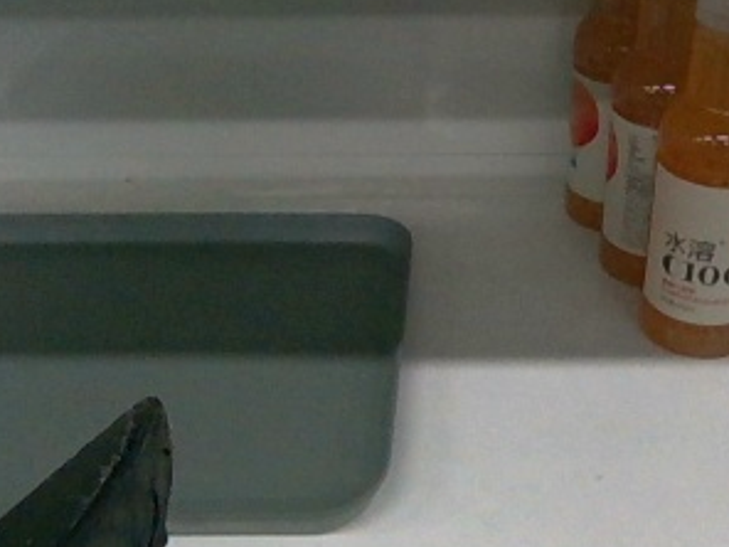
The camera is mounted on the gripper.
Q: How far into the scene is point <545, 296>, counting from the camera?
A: approximately 570 mm
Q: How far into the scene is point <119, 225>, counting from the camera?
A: approximately 655 mm
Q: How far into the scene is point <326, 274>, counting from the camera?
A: approximately 597 mm
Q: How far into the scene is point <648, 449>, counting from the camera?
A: approximately 464 mm
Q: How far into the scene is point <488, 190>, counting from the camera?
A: approximately 669 mm
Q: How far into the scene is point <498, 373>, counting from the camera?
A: approximately 518 mm
